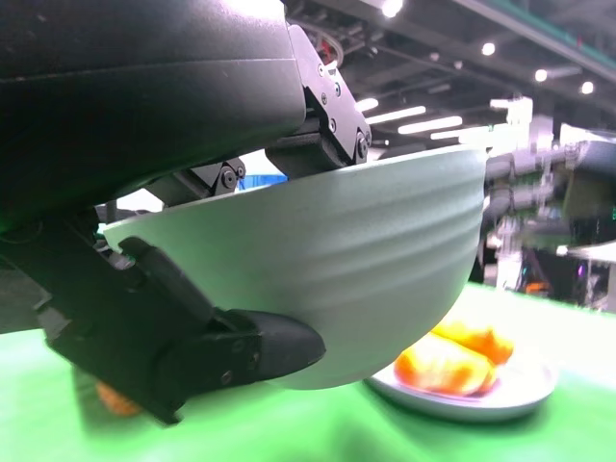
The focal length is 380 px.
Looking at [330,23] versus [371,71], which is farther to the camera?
[371,71]

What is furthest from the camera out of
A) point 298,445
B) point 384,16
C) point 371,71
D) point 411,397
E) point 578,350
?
point 371,71

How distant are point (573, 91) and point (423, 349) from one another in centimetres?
608.7

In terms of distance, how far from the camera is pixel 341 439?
0.30 metres

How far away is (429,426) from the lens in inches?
12.45

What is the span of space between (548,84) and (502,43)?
1.38 metres

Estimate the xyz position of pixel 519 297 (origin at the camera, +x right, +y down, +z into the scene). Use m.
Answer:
(0.381, 0.123, 0.698)

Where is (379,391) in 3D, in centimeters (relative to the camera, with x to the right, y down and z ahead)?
(6.2, 15.2, 36.0)

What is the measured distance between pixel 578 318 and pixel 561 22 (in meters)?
4.70

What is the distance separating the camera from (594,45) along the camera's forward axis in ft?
14.21

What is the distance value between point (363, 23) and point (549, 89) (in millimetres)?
2973

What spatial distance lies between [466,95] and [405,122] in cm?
87.6

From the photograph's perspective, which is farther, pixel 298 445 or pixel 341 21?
pixel 341 21

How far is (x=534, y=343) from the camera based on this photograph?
49.5 centimetres

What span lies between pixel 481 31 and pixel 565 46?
104.9 centimetres

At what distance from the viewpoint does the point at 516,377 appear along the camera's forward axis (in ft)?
1.30

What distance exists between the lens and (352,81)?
4.95 meters

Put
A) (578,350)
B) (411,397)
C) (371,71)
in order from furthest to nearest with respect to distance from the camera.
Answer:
(371,71)
(578,350)
(411,397)

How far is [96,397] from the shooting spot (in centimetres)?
35.4

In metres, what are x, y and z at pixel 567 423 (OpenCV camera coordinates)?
(0.218, 0.166, 0.322)

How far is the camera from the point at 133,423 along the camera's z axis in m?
0.32

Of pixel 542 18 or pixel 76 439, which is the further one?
pixel 542 18

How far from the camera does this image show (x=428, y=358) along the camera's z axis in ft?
1.14
